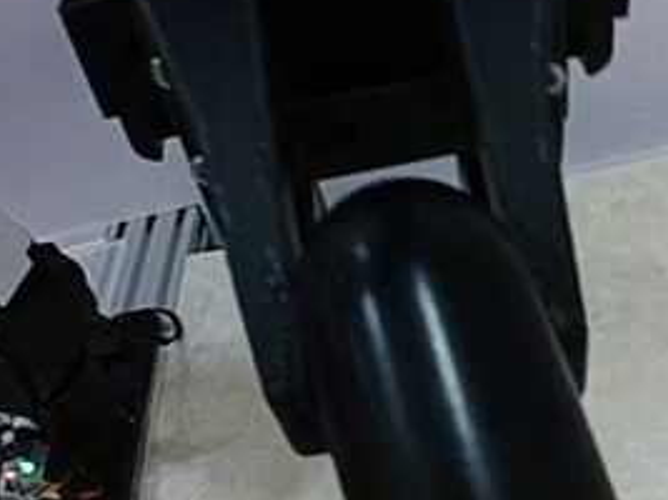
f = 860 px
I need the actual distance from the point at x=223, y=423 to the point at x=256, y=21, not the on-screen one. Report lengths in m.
Approx. 0.473m
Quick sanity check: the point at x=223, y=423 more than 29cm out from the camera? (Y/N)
Y
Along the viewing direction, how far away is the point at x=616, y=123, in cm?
Approx. 64.1cm
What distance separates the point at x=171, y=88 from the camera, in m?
Approx. 0.105m
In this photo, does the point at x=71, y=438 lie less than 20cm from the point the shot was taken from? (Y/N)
N
